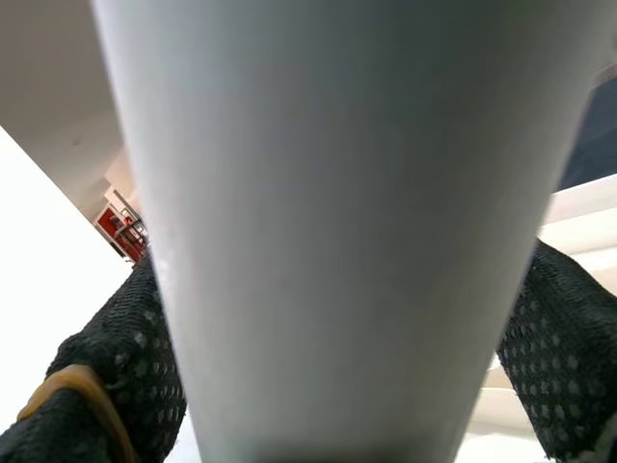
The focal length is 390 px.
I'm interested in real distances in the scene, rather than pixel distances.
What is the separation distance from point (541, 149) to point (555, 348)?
1.27 inches

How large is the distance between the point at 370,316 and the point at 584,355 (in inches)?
1.30

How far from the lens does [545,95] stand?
0.049 metres

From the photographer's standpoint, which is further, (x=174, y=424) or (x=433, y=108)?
(x=174, y=424)

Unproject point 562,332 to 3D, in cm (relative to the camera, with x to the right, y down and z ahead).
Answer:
(4.0, 1.7, 6.0)

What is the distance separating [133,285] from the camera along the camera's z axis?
0.220 ft

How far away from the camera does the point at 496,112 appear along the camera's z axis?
46 mm

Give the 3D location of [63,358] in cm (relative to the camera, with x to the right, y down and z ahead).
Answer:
(-3.6, 2.0, 5.7)

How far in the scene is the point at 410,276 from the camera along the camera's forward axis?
0.051 meters

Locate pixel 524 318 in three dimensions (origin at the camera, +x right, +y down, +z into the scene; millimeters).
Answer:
(38, 16, 68)

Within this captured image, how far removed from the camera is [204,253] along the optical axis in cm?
6.1

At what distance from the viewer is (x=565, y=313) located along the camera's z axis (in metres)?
0.061

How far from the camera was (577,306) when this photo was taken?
6.0cm

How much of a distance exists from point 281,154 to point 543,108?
0.112 ft

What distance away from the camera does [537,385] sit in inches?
2.59

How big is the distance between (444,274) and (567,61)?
0.105 ft

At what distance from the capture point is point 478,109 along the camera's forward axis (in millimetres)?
46

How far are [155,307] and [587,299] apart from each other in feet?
0.226

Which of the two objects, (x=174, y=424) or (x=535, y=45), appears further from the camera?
(x=174, y=424)

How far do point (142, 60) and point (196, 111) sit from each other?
0.011 meters
